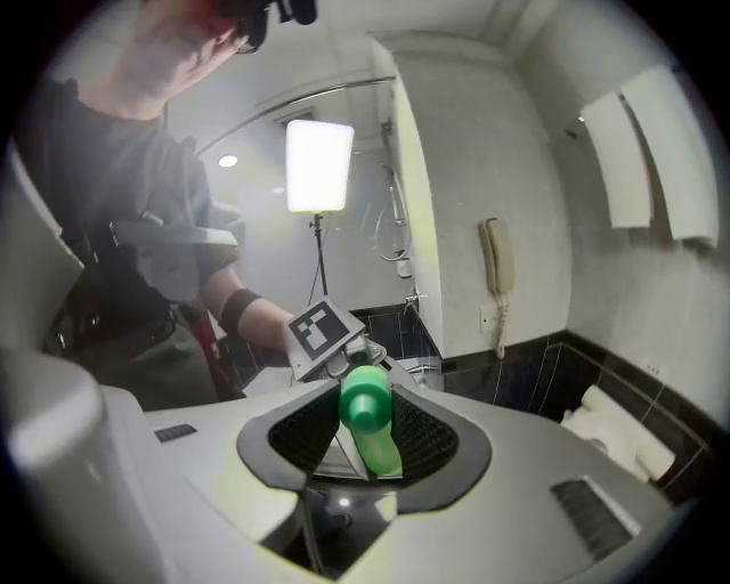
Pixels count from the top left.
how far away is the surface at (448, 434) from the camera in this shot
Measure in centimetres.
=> 5.2
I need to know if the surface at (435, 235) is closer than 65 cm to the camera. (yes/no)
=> Yes
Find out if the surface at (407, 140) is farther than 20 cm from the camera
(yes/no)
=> Yes
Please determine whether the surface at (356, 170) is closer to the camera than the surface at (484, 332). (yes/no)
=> No
